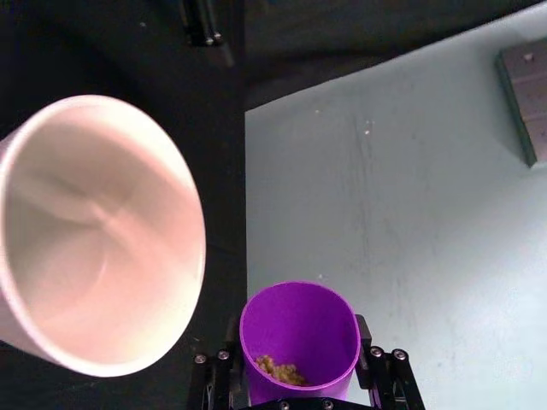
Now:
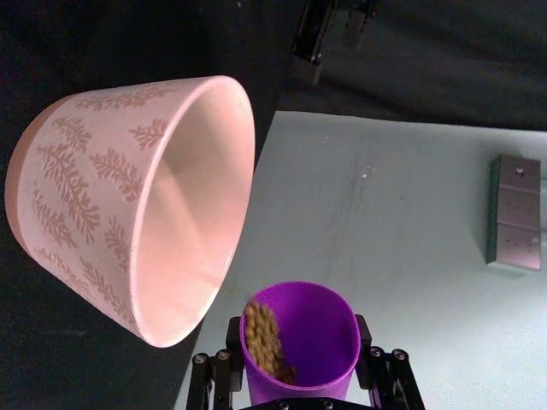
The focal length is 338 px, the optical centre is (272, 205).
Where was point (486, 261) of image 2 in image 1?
[528, 166]
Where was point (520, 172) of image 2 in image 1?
[529, 58]
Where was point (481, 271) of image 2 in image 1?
[525, 180]
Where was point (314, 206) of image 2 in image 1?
[328, 181]
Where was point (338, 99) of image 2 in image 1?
[310, 69]
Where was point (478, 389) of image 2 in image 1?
out of view
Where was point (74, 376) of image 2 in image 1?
out of view
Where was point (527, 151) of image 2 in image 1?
[529, 32]
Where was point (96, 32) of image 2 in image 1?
out of view
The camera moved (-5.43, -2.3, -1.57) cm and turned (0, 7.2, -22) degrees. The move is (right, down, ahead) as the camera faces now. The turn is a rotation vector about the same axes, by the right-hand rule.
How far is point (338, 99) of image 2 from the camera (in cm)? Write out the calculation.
Match in image 1: (310, 69)
Lens distortion: small
With the camera's turn undone = (310, 69) rotated by (0, -7.2, 22) degrees = (316, 87)
Parallax in x = 316 - 338 = -22 px
Pixels from centre = 316 - 272 = 44 px
Depth = (focal length · move right - pixels from centre · move ahead) / parallax = (338 · (-5.43) - 44 · (-1.57)) / (-22) = (-1835.34 - (-69.08)) / (-22) = -1766.26 / (-22) = 80.3 cm
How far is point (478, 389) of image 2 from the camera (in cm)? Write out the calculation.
Match in image 1: out of view, so can't triangulate
Depth by eye ≈ 64.0 cm
